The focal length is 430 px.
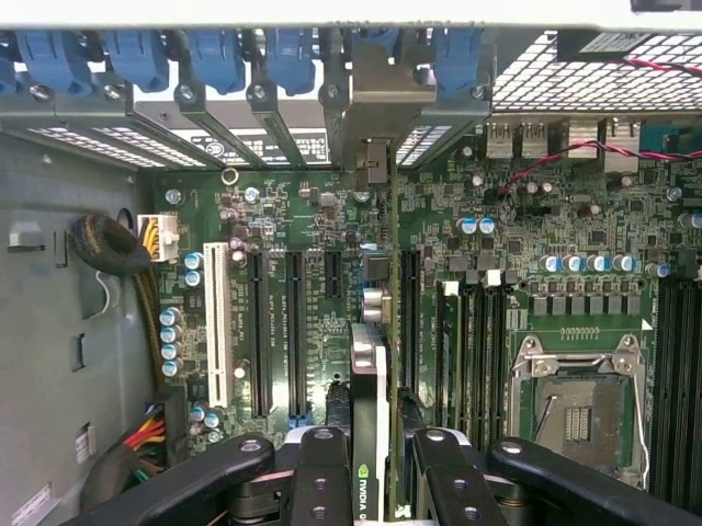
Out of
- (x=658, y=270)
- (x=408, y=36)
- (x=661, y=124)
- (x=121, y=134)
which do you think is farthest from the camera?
(x=658, y=270)

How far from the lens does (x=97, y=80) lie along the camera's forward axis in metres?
0.118

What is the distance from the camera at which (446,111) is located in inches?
4.82

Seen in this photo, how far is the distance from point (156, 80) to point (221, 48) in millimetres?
22

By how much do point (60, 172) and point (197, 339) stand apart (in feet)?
0.351

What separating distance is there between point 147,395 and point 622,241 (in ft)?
0.893

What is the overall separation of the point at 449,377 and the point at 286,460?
0.508 ft

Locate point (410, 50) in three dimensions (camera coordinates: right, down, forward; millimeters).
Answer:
(16, -58, 115)

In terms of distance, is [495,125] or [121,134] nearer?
[121,134]

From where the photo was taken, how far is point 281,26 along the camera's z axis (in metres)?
0.082

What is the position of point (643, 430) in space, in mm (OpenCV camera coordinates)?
(167, 93, 243)

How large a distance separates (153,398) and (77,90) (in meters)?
0.159

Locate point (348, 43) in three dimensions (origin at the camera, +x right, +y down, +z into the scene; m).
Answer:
(0.000, -0.060, 0.115)

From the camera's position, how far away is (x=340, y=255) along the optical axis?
226 mm

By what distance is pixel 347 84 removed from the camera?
12.1 cm

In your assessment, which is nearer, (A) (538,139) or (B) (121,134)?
(B) (121,134)

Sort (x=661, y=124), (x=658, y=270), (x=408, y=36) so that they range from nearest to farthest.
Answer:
1. (x=408, y=36)
2. (x=661, y=124)
3. (x=658, y=270)

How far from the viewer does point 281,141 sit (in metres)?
0.165

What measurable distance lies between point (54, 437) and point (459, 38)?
191 mm

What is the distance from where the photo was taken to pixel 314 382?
0.237 metres

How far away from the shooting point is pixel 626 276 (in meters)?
0.236

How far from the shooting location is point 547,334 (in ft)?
0.781

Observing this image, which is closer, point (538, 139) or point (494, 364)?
point (538, 139)
